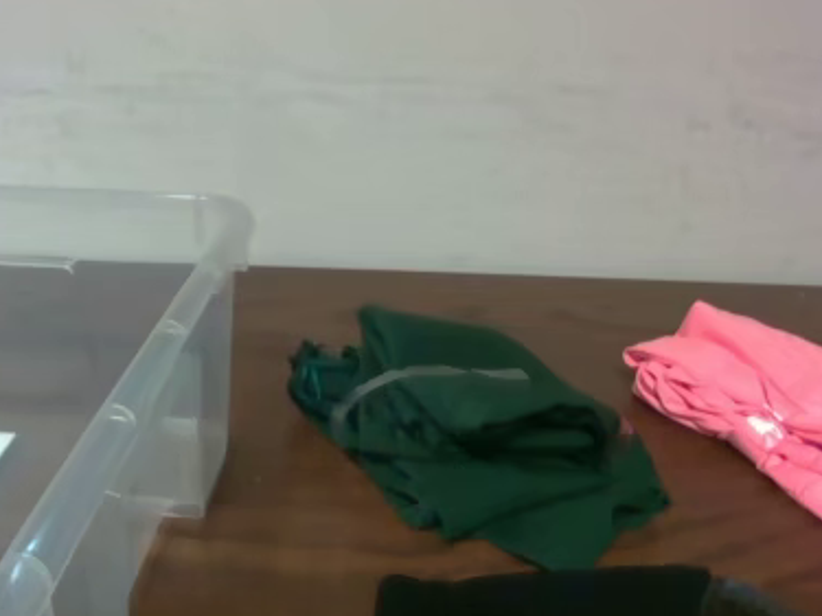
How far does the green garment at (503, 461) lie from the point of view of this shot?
35.1cm
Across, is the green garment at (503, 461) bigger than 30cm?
no
